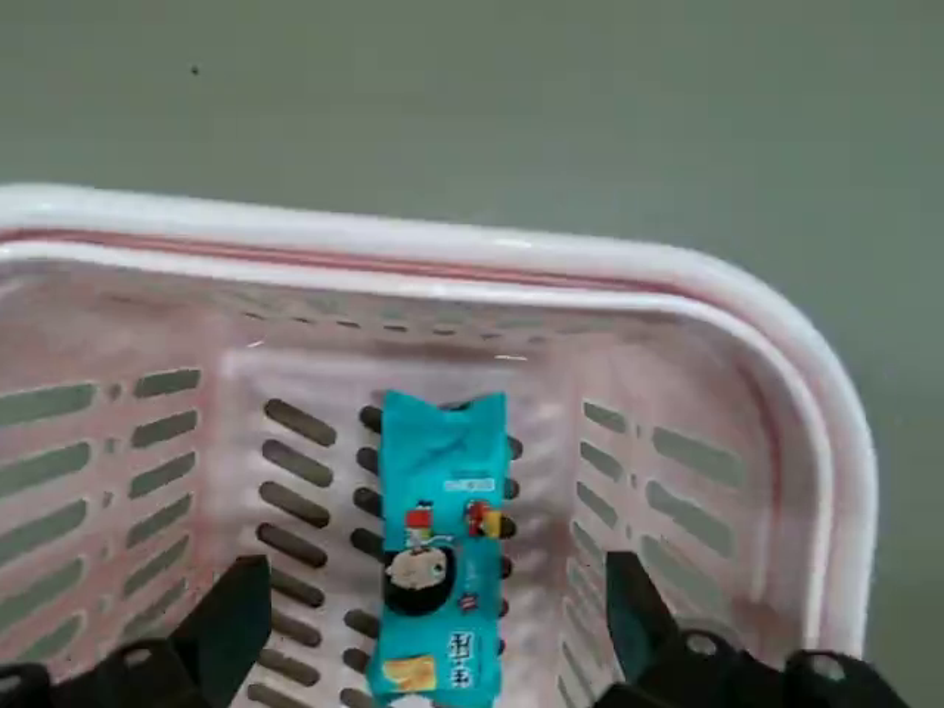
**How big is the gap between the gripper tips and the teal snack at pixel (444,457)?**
~6.8 centimeters

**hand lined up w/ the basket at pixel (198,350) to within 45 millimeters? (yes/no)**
No

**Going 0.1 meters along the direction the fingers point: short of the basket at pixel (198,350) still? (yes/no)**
No

